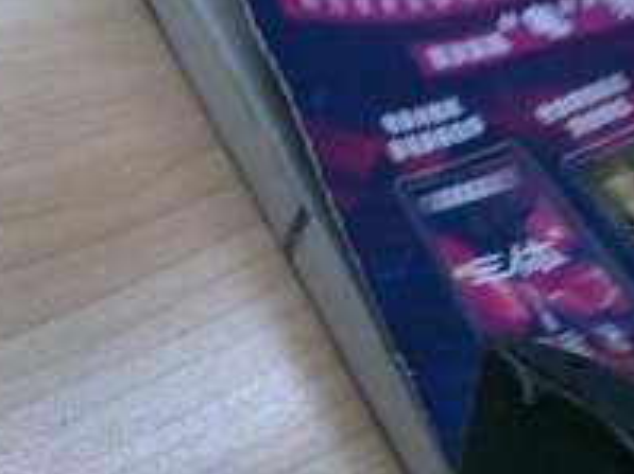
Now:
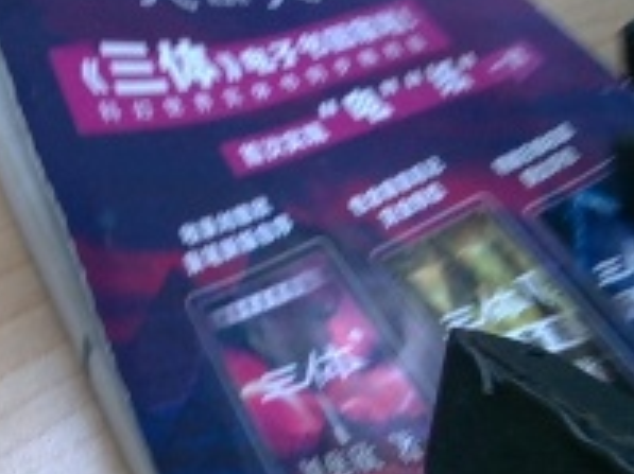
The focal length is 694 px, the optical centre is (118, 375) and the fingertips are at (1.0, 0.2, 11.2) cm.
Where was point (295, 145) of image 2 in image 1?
[479, 53]
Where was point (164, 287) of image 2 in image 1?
[374, 169]
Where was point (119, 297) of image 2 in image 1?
[338, 171]
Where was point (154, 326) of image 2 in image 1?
[371, 202]
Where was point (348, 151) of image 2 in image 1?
[532, 62]
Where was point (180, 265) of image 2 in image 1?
[385, 151]
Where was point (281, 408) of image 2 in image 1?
[491, 293]
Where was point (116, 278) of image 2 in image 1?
[333, 154]
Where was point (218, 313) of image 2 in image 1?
[424, 199]
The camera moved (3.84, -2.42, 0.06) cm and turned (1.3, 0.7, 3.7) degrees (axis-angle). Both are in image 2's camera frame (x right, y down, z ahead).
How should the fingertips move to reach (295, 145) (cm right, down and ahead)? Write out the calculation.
Match in image 1: (479, 53)
Lens distortion: small
Corrected for the turn = (479, 53) rotated by (-1.3, -0.7, -3.7) degrees = (444, 52)
Disparity in x = 444 - 295 = 149 px
Pixels from centre = 444 - 118 = 326 px
Depth = (focal length * move right - pixels from centre * move ahead) / disparity = (694 * 3.84 - 326 * 0.06) / 149 = (2664.96 - 19.56) / 149 = 2645.4 / 149 = 17.8 cm
Right of the camera = (x - centre x) * depth / focal length = (295 - 118) * 17.8 / 694 = 4.5 cm
Down from the camera = (y - centre y) * depth / focal length = (145 - 375) * 17.8 / 694 = -5.9 cm
Offset = (right, down, depth) - fingertips = (4.5, -5.9, 17.8) - (1.0, 0.2, 11.2) = (3.5, -6.1, 6.6) cm
Is that point where the fingertips would close? no
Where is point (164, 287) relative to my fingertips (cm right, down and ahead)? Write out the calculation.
Match in image 1: (374, 169)
Lens distortion: small
Corrected for the turn = (374, 169) rotated by (-1.3, -0.7, -3.7) degrees = (350, 171)
Disparity in x = 350 - 164 = 186 px
Pixels from centre = 350 - 118 = 232 px
Depth = (focal length * move right - pixels from centre * move ahead) / disparity = (694 * 3.84 - 232 * 0.06) / 186 = (2664.96 - 13.92) / 186 = 2651.04 / 186 = 14.3 cm
Right of the camera = (x - centre x) * depth / focal length = (164 - 118) * 14.3 / 694 = 0.9 cm
Down from the camera = (y - centre y) * depth / focal length = (287 - 375) * 14.3 / 694 = -1.8 cm
Offset = (right, down, depth) - fingertips = (0.9, -1.8, 14.3) - (1.0, 0.2, 11.2) = (-0.1, -2.0, 3.1) cm
Is that point where the fingertips would close? no
